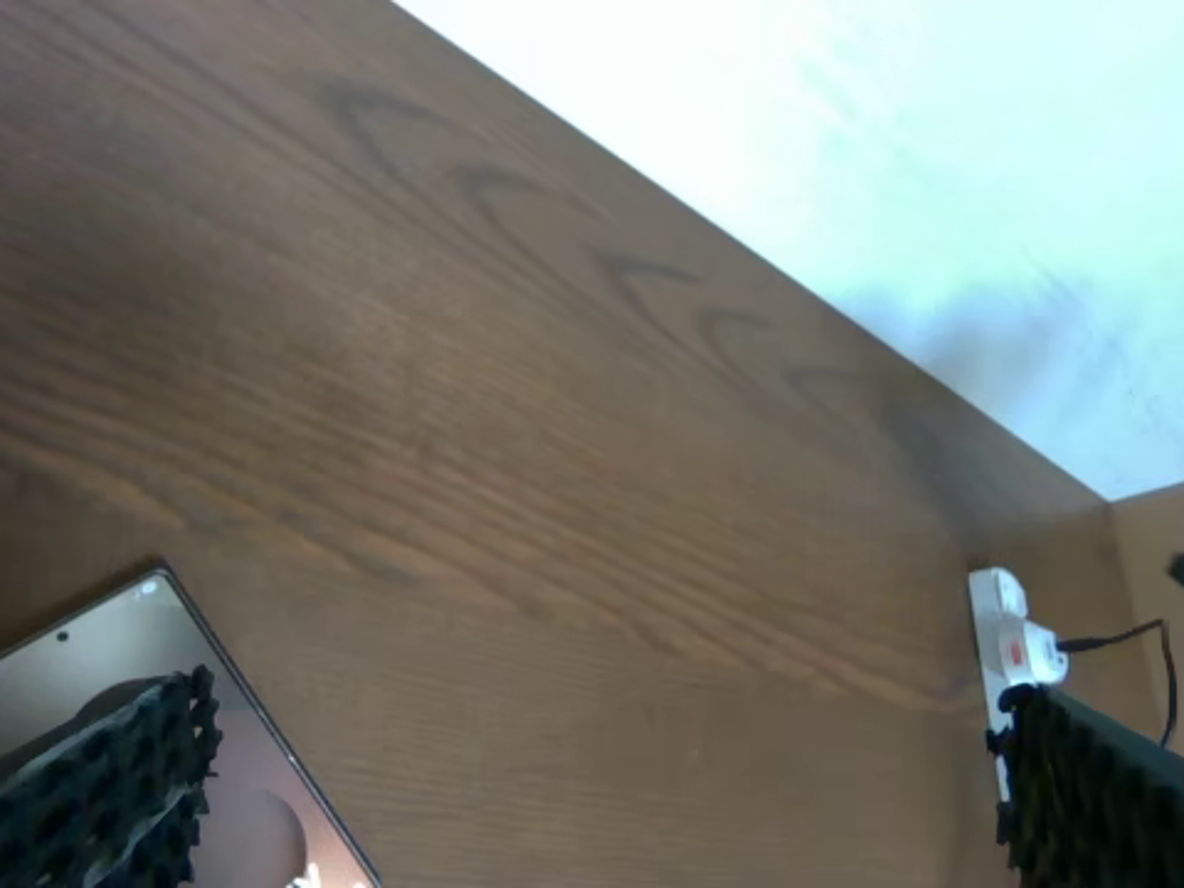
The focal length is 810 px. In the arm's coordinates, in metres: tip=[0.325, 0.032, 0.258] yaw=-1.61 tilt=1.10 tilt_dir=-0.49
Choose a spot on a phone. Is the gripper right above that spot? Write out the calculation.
Phone: at (277, 837)
Where the gripper would land: (113, 807)
Gap right in the picture ≈ 0.055 m
Gap up in the picture ≈ -0.008 m
Picture right, in the arm's axes = (cos(yaw), sin(yaw)) = (cos(-1.61), sin(-1.61)) = (-0.039, -0.999)
Picture up, in the arm's axes = (-sin(yaw), cos(yaw)) = (0.999, -0.039)
Move = gap right * picture right + gap up * picture up = 0.055 * (-0.039, -0.999) + (-0.008) * (0.999, -0.039) = (-0.010, -0.055) m
New position = tip + move = (0.325, 0.032) + (-0.010, -0.055) = (0.315, -0.023) m
Length of the move = sqrt((-0.010)^2 + (-0.055)^2) = 0.056 m
Lined up (within 0.02 m)? 0.056 >= 0.02, so no
